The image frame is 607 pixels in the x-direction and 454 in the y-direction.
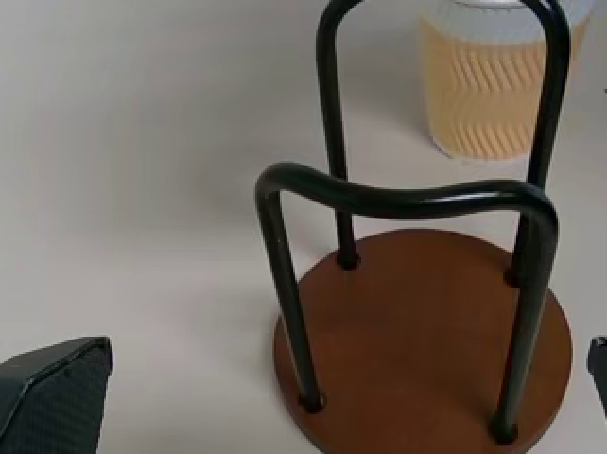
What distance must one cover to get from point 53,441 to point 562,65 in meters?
0.17

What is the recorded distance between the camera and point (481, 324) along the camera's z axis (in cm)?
26.8

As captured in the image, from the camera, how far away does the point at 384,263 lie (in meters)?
0.29

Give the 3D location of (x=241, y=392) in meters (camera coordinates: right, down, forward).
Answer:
(-0.023, 0.061, 0.268)

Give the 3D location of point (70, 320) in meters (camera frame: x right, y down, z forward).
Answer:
(-0.096, 0.039, 0.300)

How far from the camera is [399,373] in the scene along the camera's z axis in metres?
0.26

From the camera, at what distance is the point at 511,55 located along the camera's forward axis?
291mm

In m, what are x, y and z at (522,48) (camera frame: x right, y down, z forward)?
(0.081, -0.066, 0.287)

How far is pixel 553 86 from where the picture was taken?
0.682 ft

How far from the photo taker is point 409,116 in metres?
0.36

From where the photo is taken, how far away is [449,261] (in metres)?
0.29

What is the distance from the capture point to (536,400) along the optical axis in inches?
9.73

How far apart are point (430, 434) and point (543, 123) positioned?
0.10 meters

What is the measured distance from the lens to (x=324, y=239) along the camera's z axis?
1.030 ft
